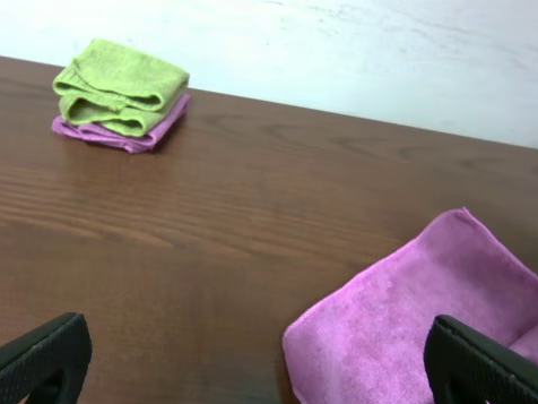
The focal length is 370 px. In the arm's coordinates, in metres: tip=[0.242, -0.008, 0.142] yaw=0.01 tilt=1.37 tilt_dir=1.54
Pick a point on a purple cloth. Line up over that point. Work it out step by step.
Purple cloth: at (95, 134)
Going straight down, the gripper lands: below the image
Gap right in the image ≈ -0.156 m
Gap up in the image ≈ 0.315 m
Image right, in the arm's axes = (cos(yaw), sin(yaw)) = (cos(0.01), sin(0.01)) = (1.000, 0.010)
Image up, in the arm's axes = (-sin(yaw), cos(yaw)) = (-0.010, 1.000)
Move = gap right * image right + gap up * image up = -0.156 * (1.000, 0.010) + 0.315 * (-0.010, 1.000) = (-0.159, 0.313) m
Target = tip + move = (0.242, -0.008) + (-0.159, 0.313) = (0.083, 0.305) m
Distance to move = sqrt((-0.159)^2 + 0.313^2) = 0.351 m
Lined up to begin with (within 0.02 m)? 0.351 >= 0.02, so no
